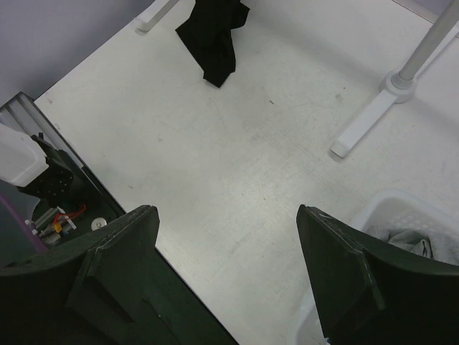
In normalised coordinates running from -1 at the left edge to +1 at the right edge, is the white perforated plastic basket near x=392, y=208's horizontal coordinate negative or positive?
positive
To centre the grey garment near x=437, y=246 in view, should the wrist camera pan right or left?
right
